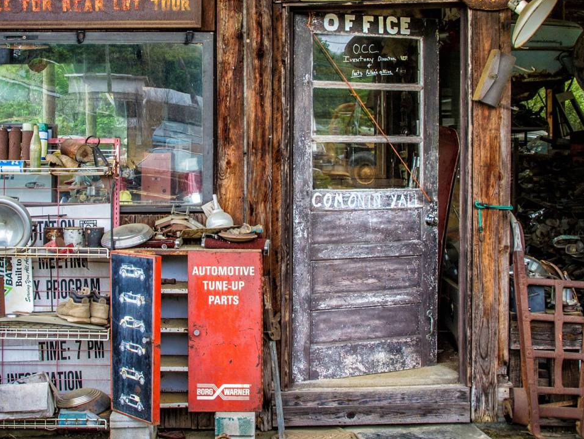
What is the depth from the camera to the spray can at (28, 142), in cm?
498.4
